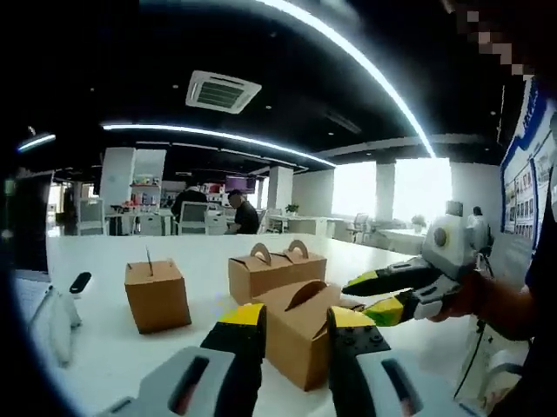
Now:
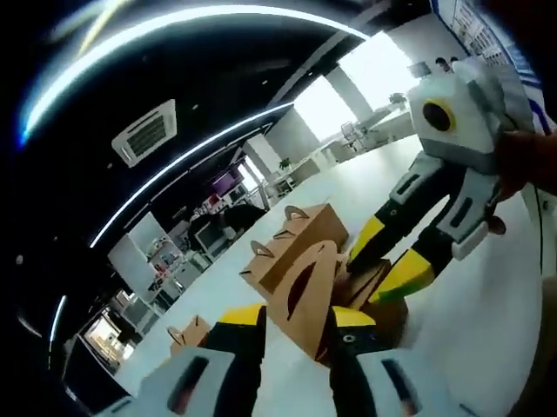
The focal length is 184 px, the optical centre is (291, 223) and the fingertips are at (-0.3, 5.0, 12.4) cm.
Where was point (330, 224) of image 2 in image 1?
[320, 273]
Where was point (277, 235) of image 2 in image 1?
[275, 254]
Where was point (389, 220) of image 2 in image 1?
[382, 276]
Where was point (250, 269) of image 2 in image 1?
[243, 261]
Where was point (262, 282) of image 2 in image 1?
[252, 276]
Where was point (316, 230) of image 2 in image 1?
[311, 270]
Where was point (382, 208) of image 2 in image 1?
[380, 269]
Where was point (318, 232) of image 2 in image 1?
[312, 272]
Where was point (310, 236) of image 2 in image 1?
[304, 271]
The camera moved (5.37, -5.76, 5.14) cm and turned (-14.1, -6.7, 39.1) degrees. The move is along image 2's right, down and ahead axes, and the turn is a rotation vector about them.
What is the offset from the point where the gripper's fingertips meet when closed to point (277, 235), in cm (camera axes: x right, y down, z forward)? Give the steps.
Same point in image 1: (275, 254)
Lens distortion: small
Corrected for the turn = (275, 254) rotated by (14.1, 6.7, -39.1) degrees = (303, 208)
Shift in y = 208 - 235 = -27 px
Pixels from centre = 208 - 223 = -15 px
Depth = (focal length · move down - pixels from centre · move ahead) / shift = (184 · (-5.76) - (-15) · 5.14) / (-27) = (-1059.84 - (-77.1)) / (-27) = -982.74 / (-27) = 36.4 cm
Right of the camera = (x - centre x) · depth / focal length = (277 - 291) · 36.4 / 184 = -2.8 cm
Down from the camera = (y - centre y) · depth / focal length = (235 - 223) · 36.4 / 184 = 2.4 cm
From the fingertips = (right, down, depth) - fingertips = (-2.8, 2.4, 36.4) - (-0.3, 5.0, 12.4) = (-2.5, -2.6, 24.0) cm
Between the fingers? no
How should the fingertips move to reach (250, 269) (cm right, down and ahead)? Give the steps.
Same point in image 1: (243, 261)
Lens distortion: small
Corrected for the turn = (243, 261) rotated by (14.1, 6.7, -39.1) degrees = (283, 232)
Shift in y = 232 - 269 = -37 px
Pixels from centre = 232 - 223 = 9 px
Depth = (focal length · move down - pixels from centre · move ahead) / shift = (184 · (-5.76) - 9 · 5.14) / (-37) = (-1059.84 - 46.26) / (-37) = -1106.1 / (-37) = 29.9 cm
Right of the camera ≈ -7.0 cm
Down from the camera ≈ 7.8 cm
From the fingertips = (right, down, depth) - fingertips = (-7.0, 7.8, 29.9) - (-0.3, 5.0, 12.4) = (-6.7, 2.8, 17.5) cm
Between the fingers? no
